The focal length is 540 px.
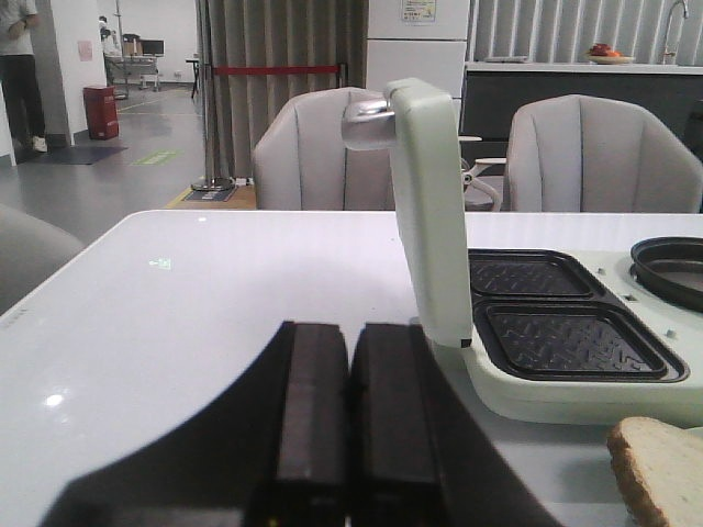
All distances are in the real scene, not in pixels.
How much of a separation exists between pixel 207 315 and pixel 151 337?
6.3 centimetres

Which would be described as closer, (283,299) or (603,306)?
(603,306)

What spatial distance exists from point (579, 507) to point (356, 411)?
1.054 ft

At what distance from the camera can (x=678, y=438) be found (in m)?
0.34

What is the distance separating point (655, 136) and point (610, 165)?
0.386 ft

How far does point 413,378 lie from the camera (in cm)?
9.4

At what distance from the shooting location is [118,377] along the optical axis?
0.46 meters

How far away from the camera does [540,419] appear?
1.230 feet

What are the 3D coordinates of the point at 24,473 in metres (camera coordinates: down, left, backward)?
(0.155, 0.216, -0.357)

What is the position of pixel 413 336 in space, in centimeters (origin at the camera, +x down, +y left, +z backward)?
(1.9, -1.2, -10.7)

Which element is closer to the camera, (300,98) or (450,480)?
(450,480)

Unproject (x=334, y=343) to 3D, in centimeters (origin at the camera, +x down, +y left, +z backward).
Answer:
(2.1, 0.4, -10.7)

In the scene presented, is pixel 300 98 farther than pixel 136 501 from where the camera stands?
Yes

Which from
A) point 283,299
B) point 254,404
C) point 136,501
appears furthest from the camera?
point 283,299

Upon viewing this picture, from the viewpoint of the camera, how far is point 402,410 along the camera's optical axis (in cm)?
8.6

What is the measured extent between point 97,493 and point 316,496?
0.03 meters

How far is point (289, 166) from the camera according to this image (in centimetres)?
142.7

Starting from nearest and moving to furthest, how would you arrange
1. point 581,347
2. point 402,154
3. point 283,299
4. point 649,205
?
point 402,154, point 581,347, point 283,299, point 649,205

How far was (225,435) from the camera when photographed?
0.08m

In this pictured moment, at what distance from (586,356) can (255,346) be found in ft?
0.95

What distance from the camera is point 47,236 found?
728mm

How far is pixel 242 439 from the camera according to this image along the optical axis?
0.07 metres

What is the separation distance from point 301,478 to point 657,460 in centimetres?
31.7
